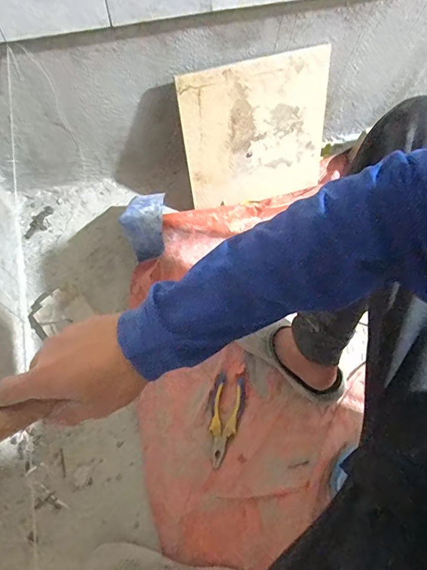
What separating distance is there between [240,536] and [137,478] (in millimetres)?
197

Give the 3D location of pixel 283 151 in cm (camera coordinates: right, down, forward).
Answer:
(14.9, -28.5, 84.8)

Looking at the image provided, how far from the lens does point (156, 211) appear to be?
0.78 metres

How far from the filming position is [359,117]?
94.6cm

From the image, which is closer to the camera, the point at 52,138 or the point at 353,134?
the point at 52,138

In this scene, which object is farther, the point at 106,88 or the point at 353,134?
the point at 353,134

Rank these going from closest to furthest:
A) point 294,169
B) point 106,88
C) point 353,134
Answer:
point 106,88 < point 294,169 < point 353,134

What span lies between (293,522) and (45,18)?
851mm

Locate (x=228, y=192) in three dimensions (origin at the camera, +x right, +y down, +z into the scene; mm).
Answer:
(33, -201, 867)

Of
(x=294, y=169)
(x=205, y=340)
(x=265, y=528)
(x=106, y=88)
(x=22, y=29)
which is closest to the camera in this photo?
(x=205, y=340)

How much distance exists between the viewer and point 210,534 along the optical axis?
645mm

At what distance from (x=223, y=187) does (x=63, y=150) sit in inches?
13.36

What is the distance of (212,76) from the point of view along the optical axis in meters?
0.70

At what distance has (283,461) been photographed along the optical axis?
704mm

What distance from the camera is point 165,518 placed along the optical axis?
0.67 meters

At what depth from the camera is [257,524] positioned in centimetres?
64.6

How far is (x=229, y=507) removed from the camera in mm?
658

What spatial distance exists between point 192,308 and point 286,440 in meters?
0.53

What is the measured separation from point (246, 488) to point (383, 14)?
2.842 feet

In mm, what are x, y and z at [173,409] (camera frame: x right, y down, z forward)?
(-74, 230, 734)

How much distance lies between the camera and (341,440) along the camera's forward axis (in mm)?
713

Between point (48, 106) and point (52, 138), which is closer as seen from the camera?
point (48, 106)

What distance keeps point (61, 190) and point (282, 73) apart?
531 mm
